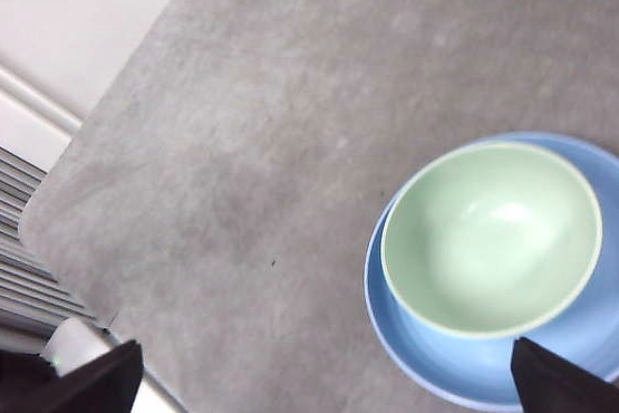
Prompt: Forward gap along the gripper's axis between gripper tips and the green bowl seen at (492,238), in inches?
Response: About 9.8 inches

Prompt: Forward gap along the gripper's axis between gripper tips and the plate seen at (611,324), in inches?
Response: About 6.7 inches

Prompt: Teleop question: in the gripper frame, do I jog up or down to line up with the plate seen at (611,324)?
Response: Down

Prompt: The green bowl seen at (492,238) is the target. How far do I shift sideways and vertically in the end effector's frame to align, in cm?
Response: Right by 12.5 centimetres, down by 6.9 centimetres

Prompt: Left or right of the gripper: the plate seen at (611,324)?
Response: Right

